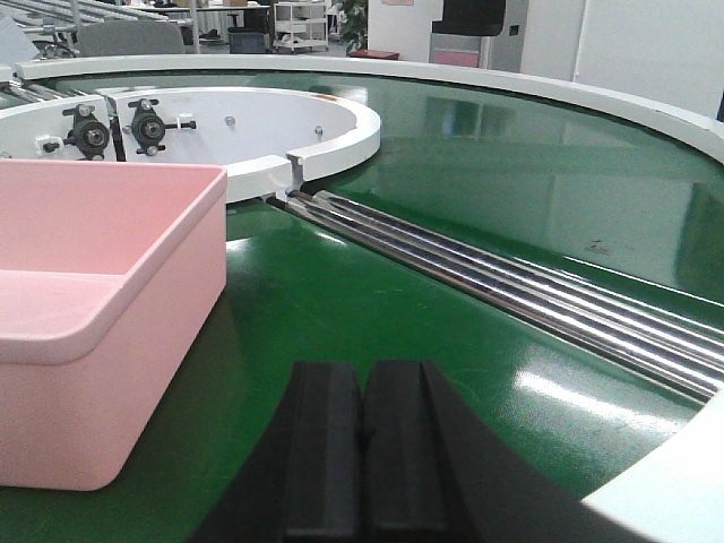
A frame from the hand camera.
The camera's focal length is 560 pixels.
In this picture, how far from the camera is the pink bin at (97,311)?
25.7 centimeters
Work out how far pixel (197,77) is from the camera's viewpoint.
144.0 centimeters
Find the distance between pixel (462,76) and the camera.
139.1 centimeters
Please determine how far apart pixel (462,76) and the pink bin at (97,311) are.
128.2 centimeters
